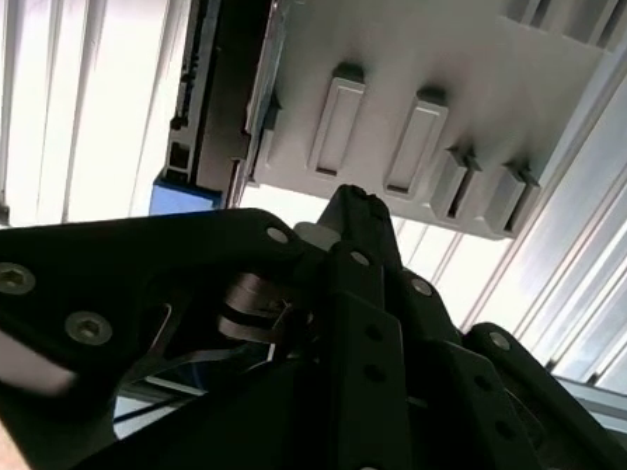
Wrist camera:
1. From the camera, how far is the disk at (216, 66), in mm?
Approximately 155mm.
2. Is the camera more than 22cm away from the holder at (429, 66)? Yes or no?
Yes.
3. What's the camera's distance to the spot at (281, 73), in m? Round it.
Approximately 0.30m.
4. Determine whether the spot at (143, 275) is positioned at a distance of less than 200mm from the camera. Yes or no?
Yes.
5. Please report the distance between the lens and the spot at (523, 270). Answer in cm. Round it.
Approximately 37cm.
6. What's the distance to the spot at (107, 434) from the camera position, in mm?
Approximately 74mm.
